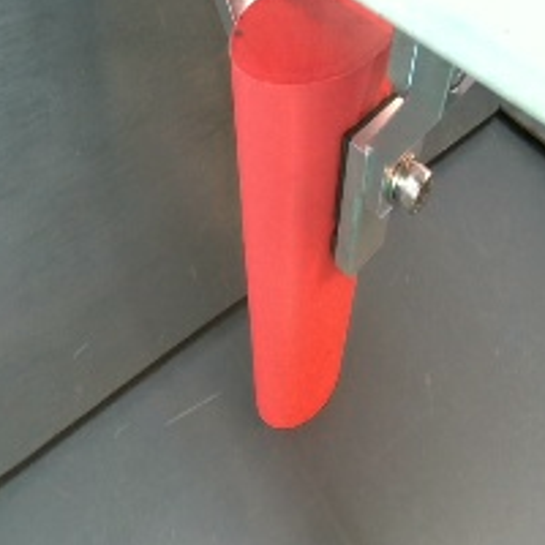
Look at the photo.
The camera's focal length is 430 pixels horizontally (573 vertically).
**I need the actual distance from the spot at x=28, y=355 to the spot at x=331, y=540, not the on-screen one.
(a) 28.2 cm
(b) 15.6 cm
(c) 8.7 cm
(d) 4.8 cm**
b

**I need the actual distance from the spot at x=151, y=426 to the spot at x=181, y=178, not the on-screen one.
(a) 6.7 cm
(b) 4.6 cm
(c) 9.8 cm**
c

**I need the actual distance from the spot at x=440, y=412 to the spot at x=20, y=203, not the on-screen one.
(a) 22.0 cm
(b) 14.4 cm**
a

**Camera distance of the spot at x=331, y=540?
(a) 19.1 cm
(b) 41.3 cm
(c) 193.8 cm
(d) 89.5 cm**
a

